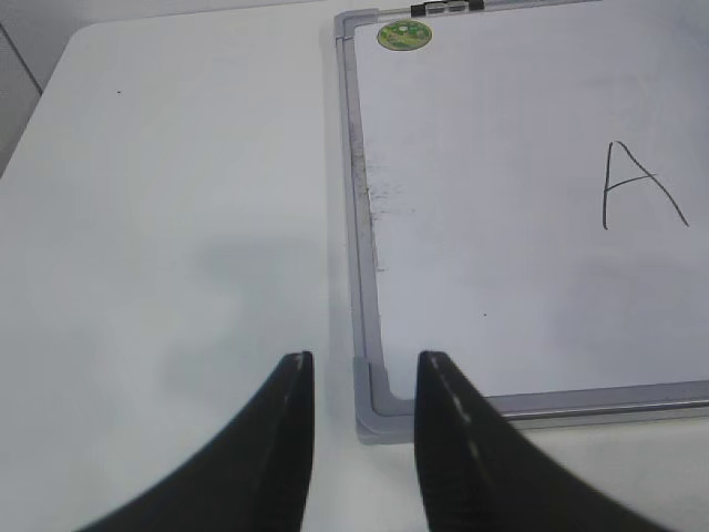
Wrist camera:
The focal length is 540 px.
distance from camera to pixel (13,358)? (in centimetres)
Depth: 37.3 centimetres.

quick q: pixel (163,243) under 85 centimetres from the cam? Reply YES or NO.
YES

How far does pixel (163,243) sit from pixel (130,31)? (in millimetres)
About 325 millimetres.

